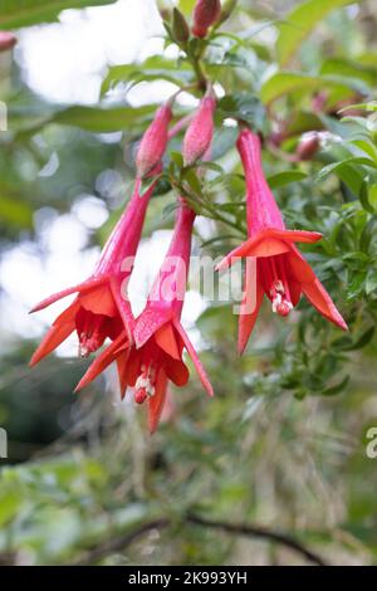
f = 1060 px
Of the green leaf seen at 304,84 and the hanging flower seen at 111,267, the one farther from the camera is the green leaf.
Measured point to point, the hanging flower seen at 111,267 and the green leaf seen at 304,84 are 5 inches apart.
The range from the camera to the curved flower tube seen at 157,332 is 11 inches.
